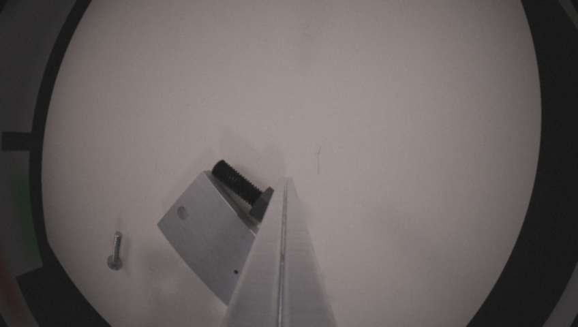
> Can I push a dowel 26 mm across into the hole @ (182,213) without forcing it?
No
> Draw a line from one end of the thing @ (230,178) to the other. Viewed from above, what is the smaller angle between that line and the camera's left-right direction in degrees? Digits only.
36
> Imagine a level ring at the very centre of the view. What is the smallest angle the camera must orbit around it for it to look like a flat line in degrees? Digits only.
83
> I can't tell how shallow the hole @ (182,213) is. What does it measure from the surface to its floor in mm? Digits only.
4
